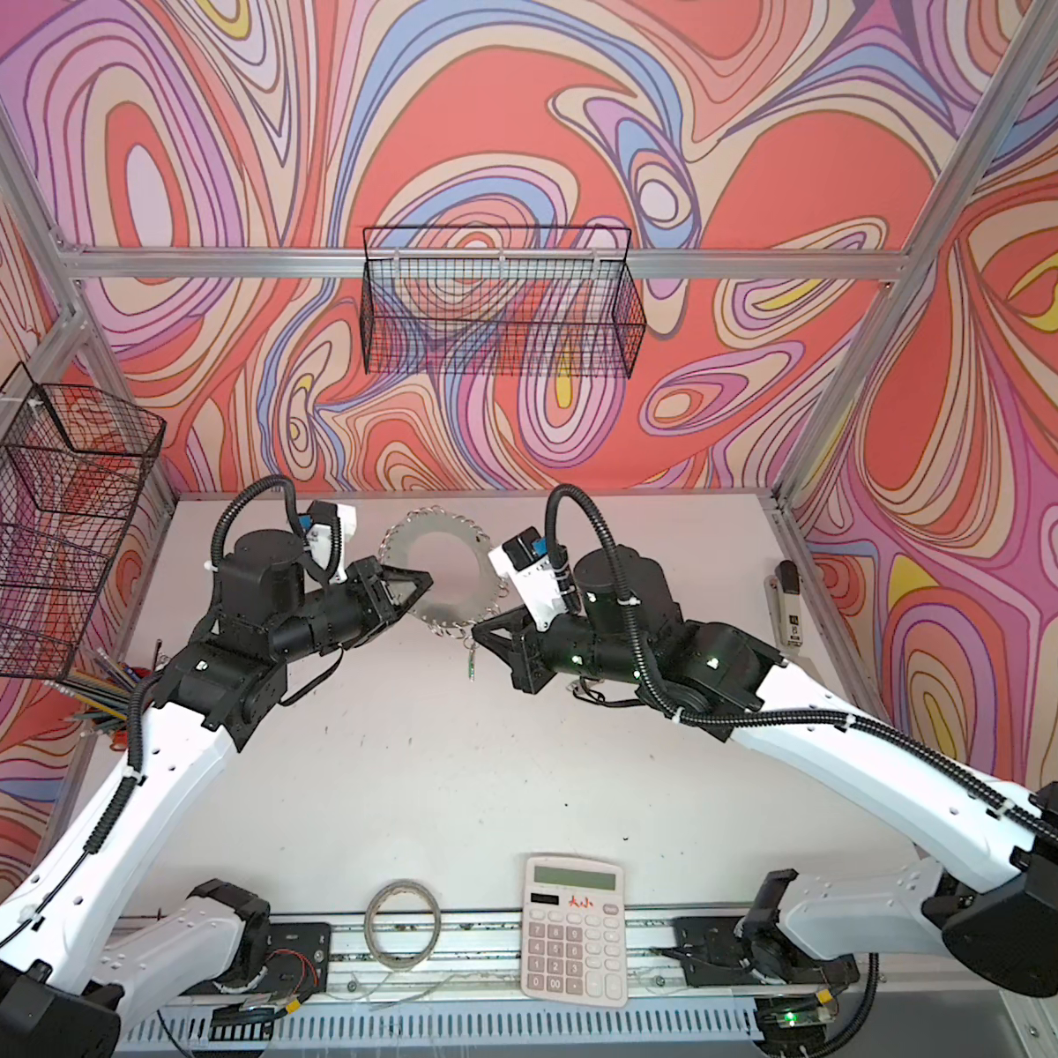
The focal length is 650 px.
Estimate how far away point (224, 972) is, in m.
0.63
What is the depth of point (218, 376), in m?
1.09
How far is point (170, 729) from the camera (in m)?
0.48
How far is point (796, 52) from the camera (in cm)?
77.0
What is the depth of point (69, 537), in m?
0.95
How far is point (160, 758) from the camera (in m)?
0.46
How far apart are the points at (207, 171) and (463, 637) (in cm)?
70.3
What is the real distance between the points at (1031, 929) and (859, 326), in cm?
91.8
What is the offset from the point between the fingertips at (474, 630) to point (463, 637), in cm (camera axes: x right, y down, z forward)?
-1.2, 0.7, 0.1
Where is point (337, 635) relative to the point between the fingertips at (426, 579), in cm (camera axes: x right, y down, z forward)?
-8.0, 4.9, -9.0
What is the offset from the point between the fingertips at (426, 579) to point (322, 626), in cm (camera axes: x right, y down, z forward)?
-9.1, 3.9, -10.5
